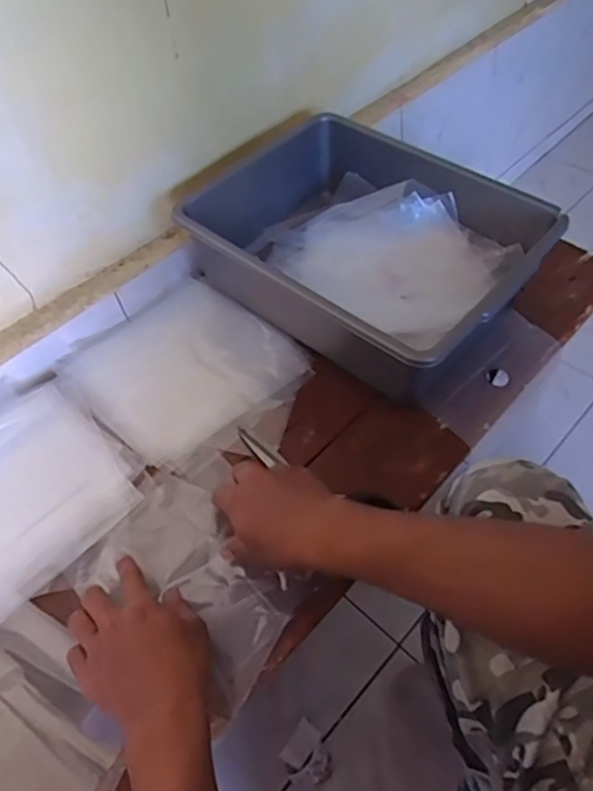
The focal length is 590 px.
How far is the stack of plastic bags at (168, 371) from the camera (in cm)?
72.2
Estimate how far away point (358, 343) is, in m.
0.674
